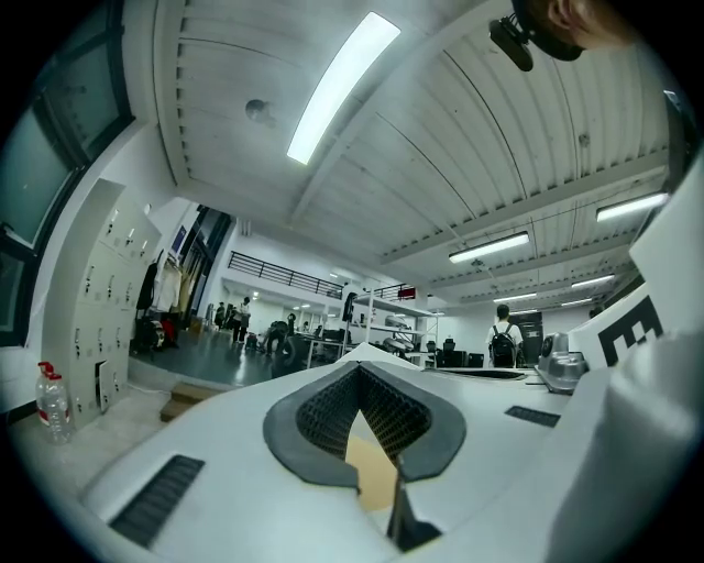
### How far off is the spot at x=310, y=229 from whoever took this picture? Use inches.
Depth: 99.0 inches.

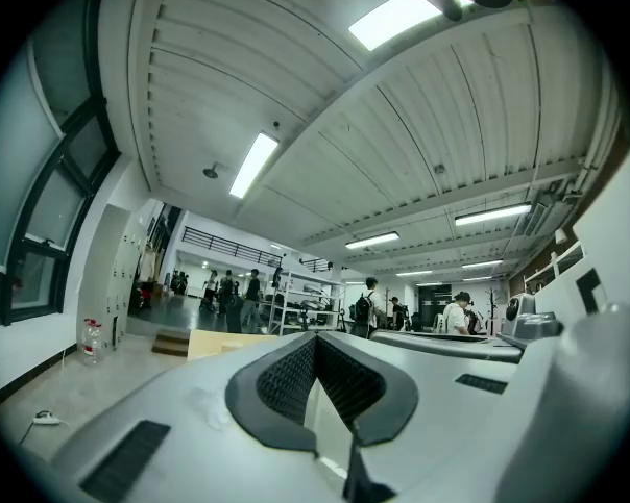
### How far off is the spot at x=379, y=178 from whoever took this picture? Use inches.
Depth: 74.1 inches.

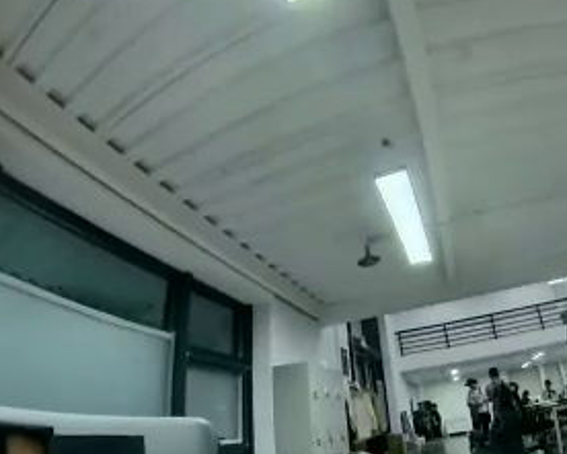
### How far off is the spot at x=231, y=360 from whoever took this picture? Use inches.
Depth: 110.3 inches.

